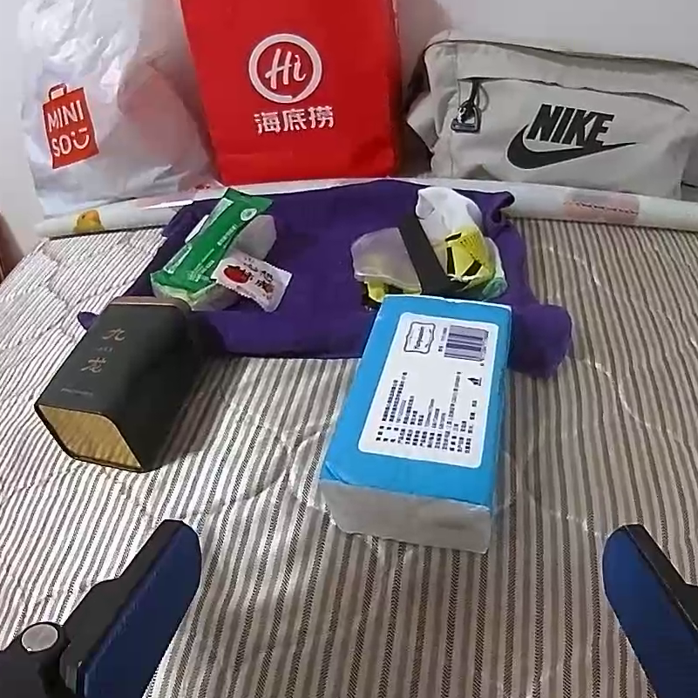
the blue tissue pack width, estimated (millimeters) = 90
